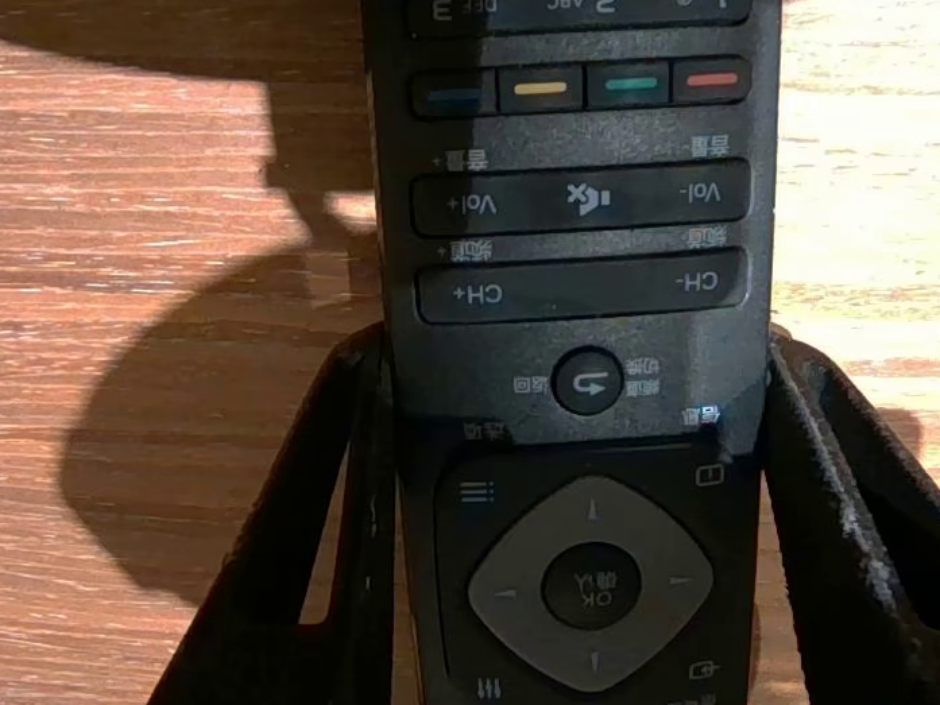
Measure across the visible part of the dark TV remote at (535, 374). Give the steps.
Real size ~ 3.5 cm
Opposite edges: (395, 374), (765, 374)
Apparent size = 765 - 395 = 370 px
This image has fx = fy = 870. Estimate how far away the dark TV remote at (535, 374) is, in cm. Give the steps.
Distance from the camera = focal length * real size / apparent size = 870 * 3.5 / 370 = 8.2 cm
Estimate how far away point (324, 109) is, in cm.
12.2
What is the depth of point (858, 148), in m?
0.12
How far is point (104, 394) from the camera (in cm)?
14.3
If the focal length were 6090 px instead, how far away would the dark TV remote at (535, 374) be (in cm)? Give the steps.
Distance from the camera = focal length * real size / apparent size = 6090 * 3.5 / 370 = 57.6 cm
